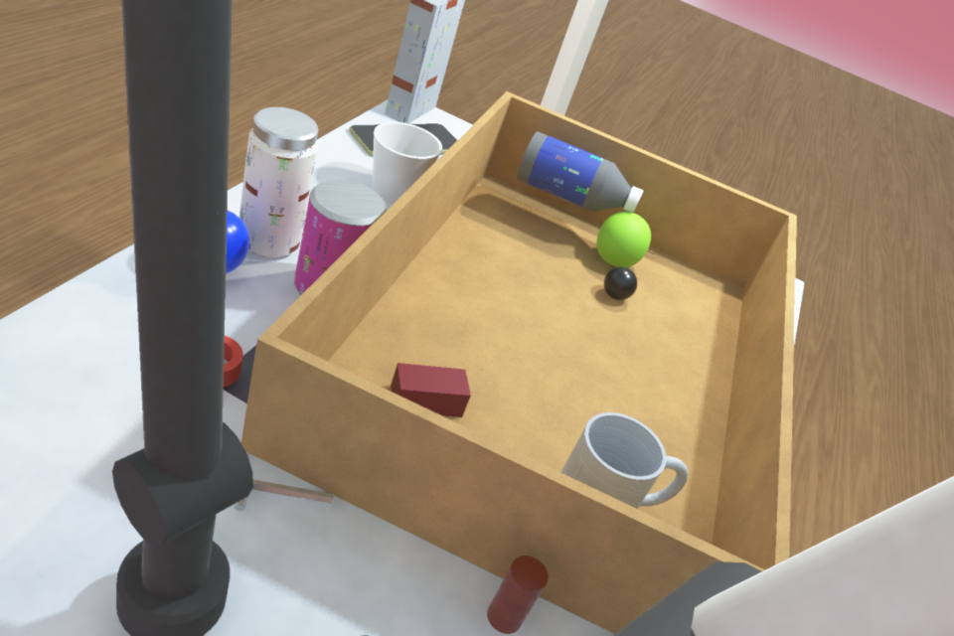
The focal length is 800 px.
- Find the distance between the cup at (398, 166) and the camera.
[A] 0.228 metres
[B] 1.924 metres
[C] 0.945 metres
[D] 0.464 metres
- [C] 0.945 metres
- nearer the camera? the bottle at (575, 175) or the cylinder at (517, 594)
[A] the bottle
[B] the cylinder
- [B] the cylinder
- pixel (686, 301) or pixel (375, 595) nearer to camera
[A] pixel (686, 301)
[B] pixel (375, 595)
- [B] pixel (375, 595)
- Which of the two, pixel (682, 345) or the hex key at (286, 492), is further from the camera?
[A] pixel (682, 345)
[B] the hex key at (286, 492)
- [A] pixel (682, 345)
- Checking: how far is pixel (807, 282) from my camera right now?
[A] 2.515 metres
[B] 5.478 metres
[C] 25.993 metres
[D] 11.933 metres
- [A] 2.515 metres
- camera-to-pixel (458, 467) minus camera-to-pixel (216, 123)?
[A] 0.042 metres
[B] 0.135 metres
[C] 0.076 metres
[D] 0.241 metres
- [D] 0.241 metres
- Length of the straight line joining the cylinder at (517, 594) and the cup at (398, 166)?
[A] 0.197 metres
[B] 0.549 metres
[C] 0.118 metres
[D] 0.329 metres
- [B] 0.549 metres
